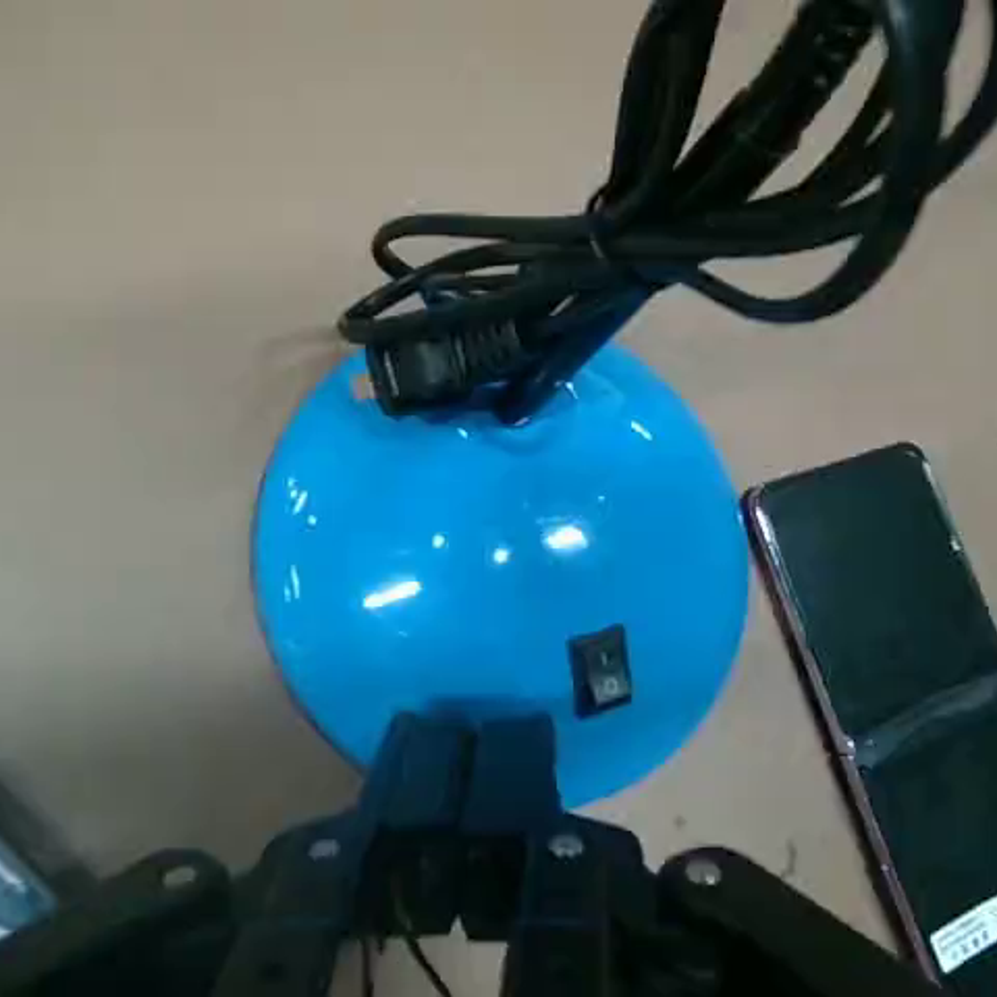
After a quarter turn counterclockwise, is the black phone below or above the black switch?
Above
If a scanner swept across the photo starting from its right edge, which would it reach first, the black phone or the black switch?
The black phone
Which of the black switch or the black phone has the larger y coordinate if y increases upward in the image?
The black switch
